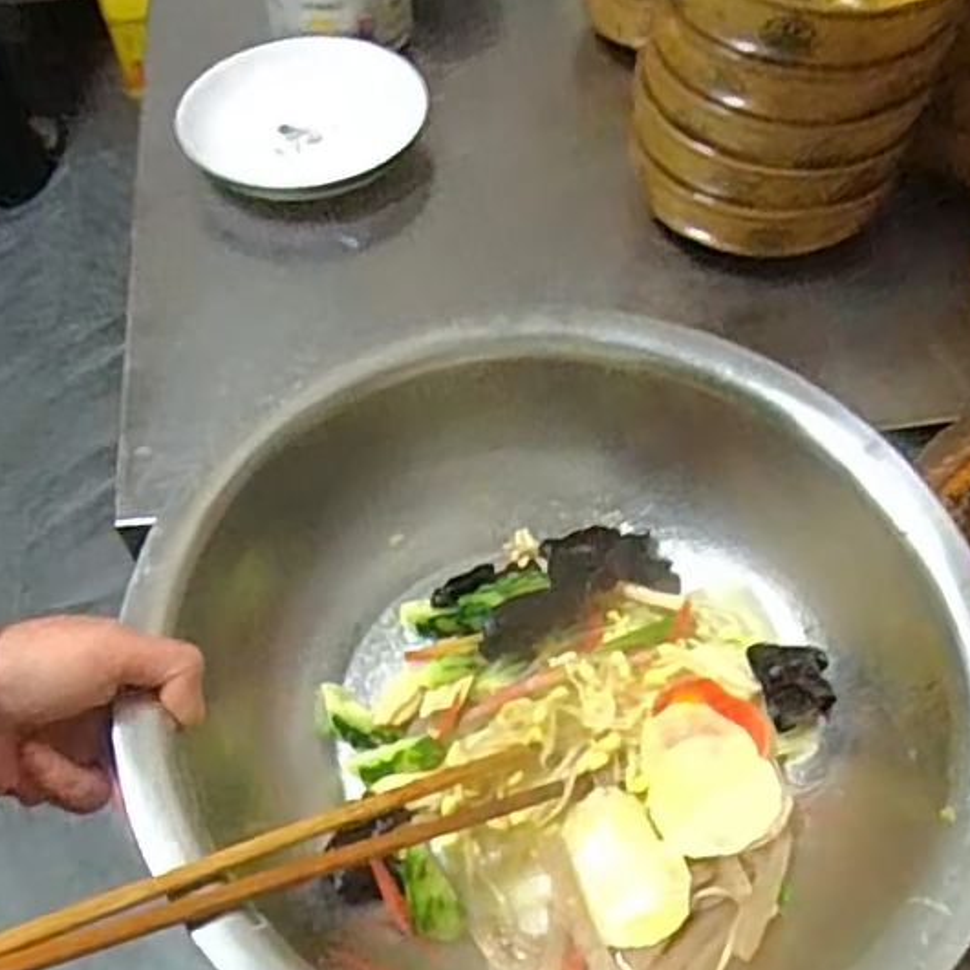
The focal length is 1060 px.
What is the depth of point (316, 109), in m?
0.86
